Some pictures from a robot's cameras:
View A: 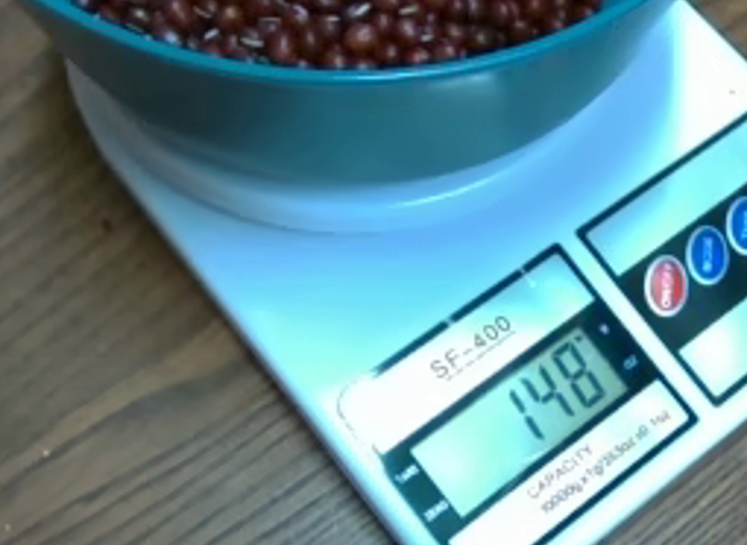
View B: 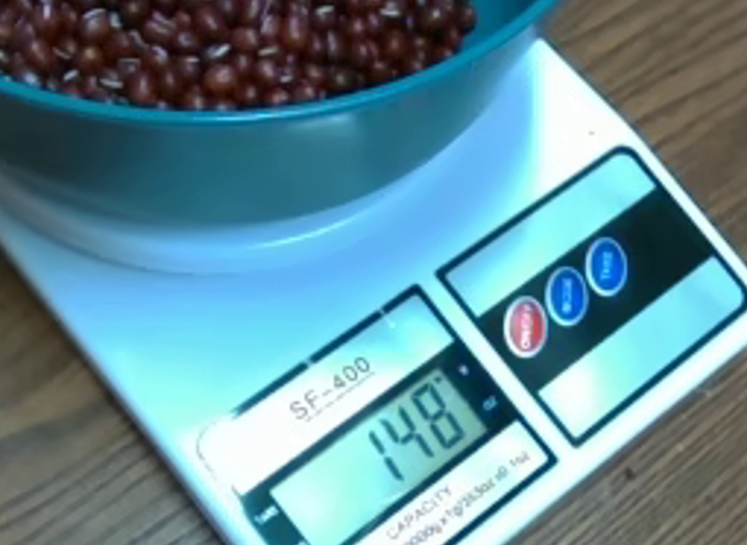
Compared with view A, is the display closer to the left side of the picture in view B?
yes
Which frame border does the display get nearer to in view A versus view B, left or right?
right
